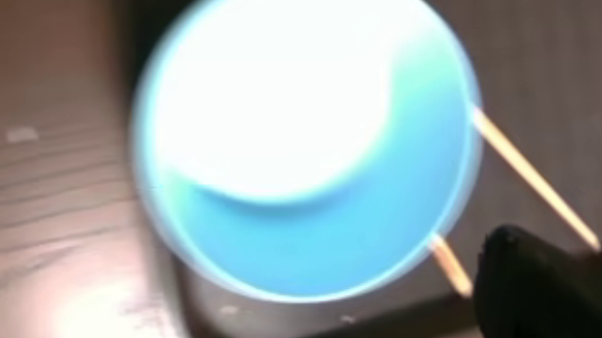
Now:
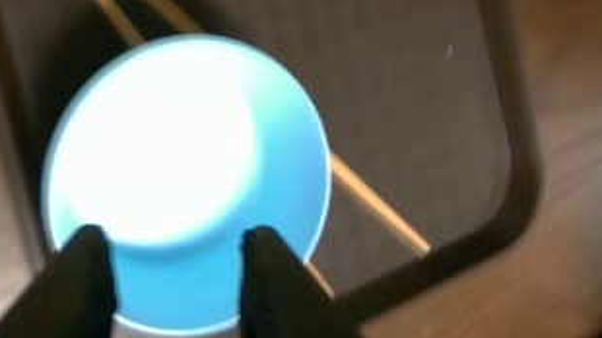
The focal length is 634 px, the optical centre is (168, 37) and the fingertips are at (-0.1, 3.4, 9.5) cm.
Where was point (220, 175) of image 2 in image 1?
[347, 134]
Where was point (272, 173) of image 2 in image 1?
[405, 135]
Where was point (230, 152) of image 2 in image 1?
[360, 109]
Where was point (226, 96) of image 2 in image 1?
[359, 39]
